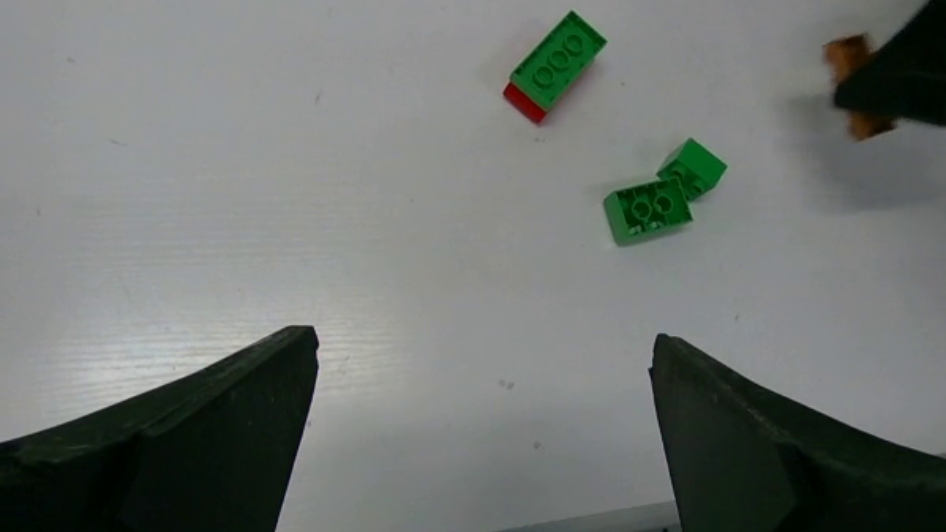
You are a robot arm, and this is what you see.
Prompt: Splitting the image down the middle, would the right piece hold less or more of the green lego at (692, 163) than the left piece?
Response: More

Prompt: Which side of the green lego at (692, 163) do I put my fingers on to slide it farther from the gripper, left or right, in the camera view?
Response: Left

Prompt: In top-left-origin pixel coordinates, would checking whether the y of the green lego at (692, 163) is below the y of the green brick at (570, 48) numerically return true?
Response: No

